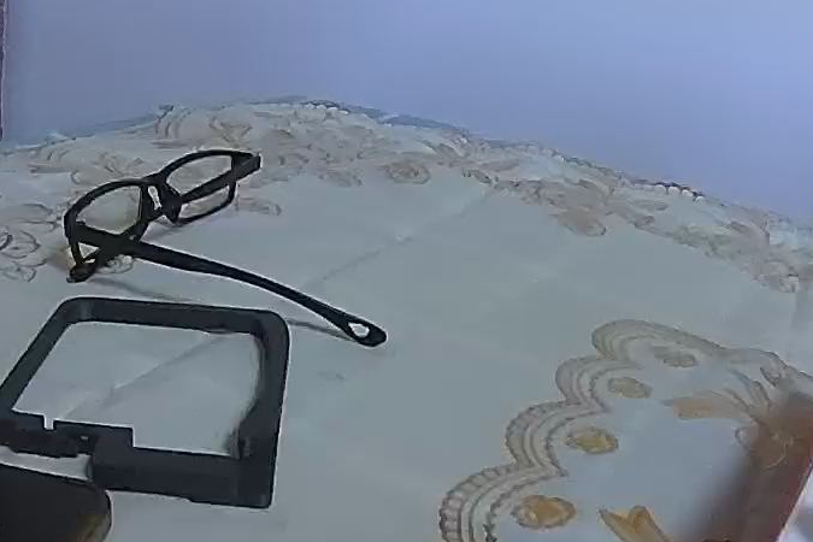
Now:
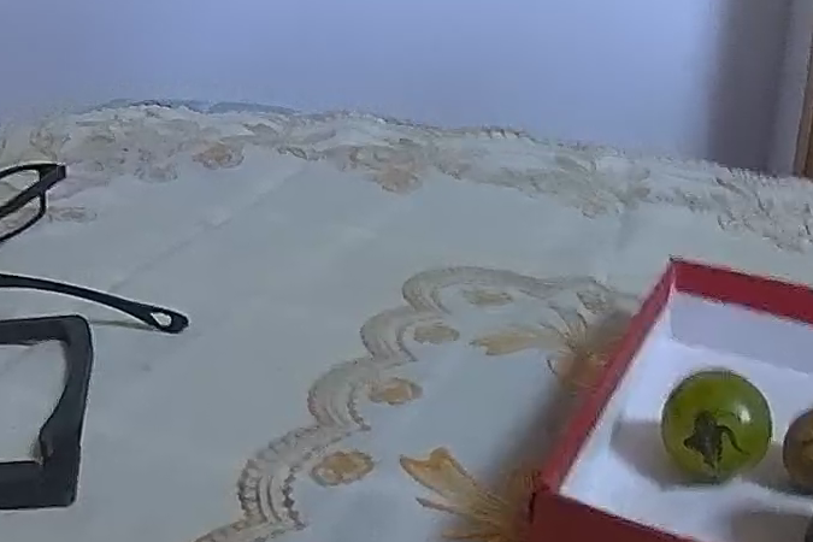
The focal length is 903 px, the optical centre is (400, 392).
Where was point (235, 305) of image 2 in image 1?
[428, 326]
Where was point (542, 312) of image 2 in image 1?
[728, 381]
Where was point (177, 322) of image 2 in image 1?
[374, 335]
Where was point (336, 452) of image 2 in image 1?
[536, 495]
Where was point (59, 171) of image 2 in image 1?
[253, 162]
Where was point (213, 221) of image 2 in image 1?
[402, 237]
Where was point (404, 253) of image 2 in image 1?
[592, 300]
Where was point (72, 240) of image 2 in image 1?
[260, 232]
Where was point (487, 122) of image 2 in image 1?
[654, 174]
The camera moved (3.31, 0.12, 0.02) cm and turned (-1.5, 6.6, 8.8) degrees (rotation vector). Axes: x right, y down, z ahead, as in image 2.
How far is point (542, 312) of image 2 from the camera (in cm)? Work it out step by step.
Same point in image 1: (728, 381)
Lens distortion: too large to triangulate
Depth ≈ 37.7 cm
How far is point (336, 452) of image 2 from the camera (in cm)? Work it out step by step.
Same point in image 1: (536, 495)
Lens distortion: small
Without the rotation = (536, 495) rotated by (1.5, -6.6, -8.8) degrees = (443, 456)
Disparity in x = 443 - 336 = 107 px
Pixels from centre = 443 - 400 = 43 px
Depth = (focal length * move right - pixels from centre * move ahead) / disparity = (903 * 3.31 - 43 * 0.02) / 107 = (2988.93 - 0.86) / 107 = 2988.07 / 107 = 27.9 cm
